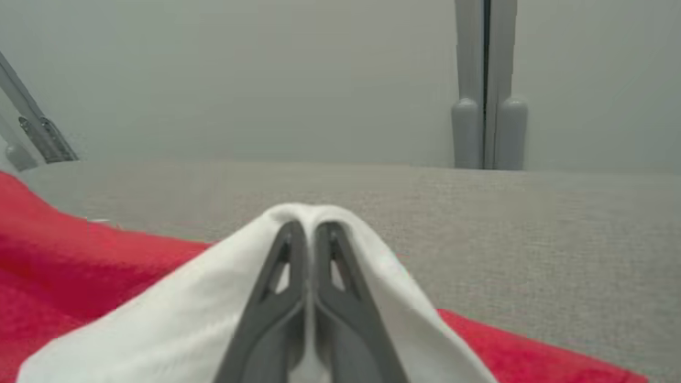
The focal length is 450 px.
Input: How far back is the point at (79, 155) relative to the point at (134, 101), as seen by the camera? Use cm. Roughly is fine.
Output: Around 17 centimeters
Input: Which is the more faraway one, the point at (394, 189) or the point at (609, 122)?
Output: The point at (609, 122)
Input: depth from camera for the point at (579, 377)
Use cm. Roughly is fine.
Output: Around 23 centimeters
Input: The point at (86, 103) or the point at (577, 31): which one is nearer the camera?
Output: The point at (577, 31)
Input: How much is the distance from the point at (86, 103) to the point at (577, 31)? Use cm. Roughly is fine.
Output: Around 93 centimeters
